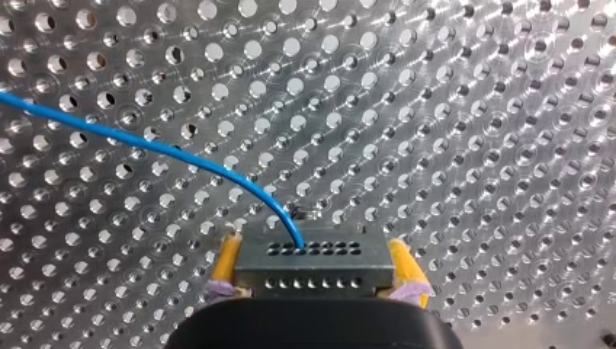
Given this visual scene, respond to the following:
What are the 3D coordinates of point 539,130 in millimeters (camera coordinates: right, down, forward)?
(131, -32, 250)

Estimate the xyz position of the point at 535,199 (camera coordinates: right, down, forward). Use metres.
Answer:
(0.137, 0.008, 0.268)

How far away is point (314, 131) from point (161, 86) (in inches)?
3.32

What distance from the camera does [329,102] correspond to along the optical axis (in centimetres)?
23.8

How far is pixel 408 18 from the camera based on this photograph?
0.224m

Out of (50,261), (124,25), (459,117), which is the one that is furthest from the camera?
(50,261)

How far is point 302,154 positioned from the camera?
24.9 centimetres

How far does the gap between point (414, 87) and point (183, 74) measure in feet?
0.404

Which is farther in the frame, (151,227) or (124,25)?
(151,227)

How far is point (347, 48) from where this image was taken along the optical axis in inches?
8.97

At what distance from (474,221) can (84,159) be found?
231 mm

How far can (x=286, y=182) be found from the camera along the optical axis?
0.837ft

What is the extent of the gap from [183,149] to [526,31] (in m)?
0.194

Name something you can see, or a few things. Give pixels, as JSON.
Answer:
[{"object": "grey connector", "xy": [313, 265]}]

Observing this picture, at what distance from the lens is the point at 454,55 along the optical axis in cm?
23.2

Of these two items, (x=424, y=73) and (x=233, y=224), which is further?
(x=233, y=224)

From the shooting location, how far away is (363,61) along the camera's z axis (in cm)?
23.1

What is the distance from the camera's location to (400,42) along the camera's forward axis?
0.228 metres
